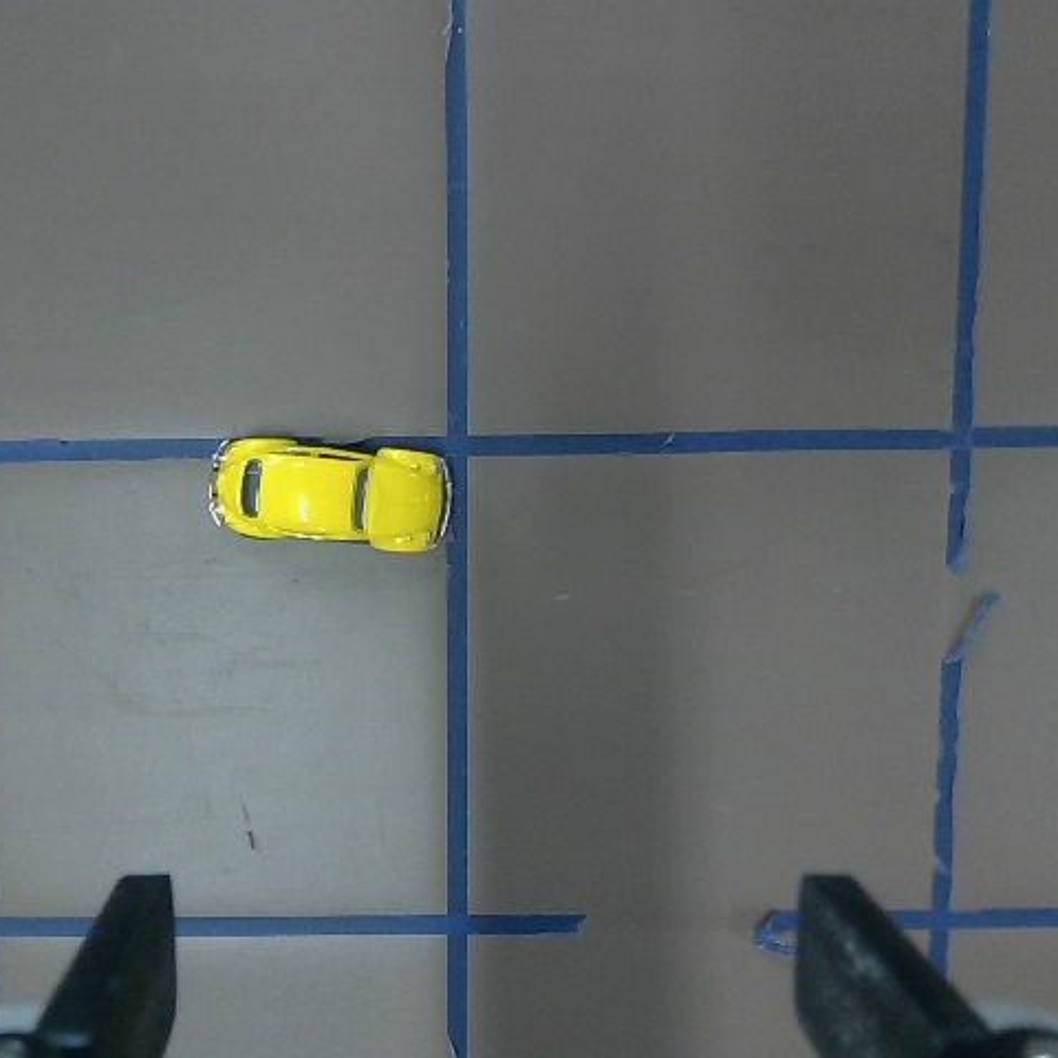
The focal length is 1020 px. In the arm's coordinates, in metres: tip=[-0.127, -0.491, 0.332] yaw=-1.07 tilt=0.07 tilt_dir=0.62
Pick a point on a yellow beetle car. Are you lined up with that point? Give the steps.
Yellow beetle car: at (276, 486)
Going straight down, the gripper lands at: (436, 619)
Offset right in the image ≈ -0.070 m
Offset up in the image ≈ 0.067 m
Image right, in the arm's axes = (cos(yaw), sin(yaw)) = (cos(-1.07), sin(-1.07)) = (0.480, -0.877)
Image up, in the arm's axes = (-sin(yaw), cos(yaw)) = (0.877, 0.480)
Move = offset right × image right + offset up × image up = -0.070 × (0.480, -0.877) + 0.067 × (0.877, 0.480) = (0.025, 0.094) m
Target = tip + move = (-0.127, -0.491) + (0.025, 0.094) = (-0.102, -0.397) m
Distance to move = √(0.025² + 0.094²) = 0.097 m
Lined up (within 0.02 m)? 0.097 ≥ 0.02, so no
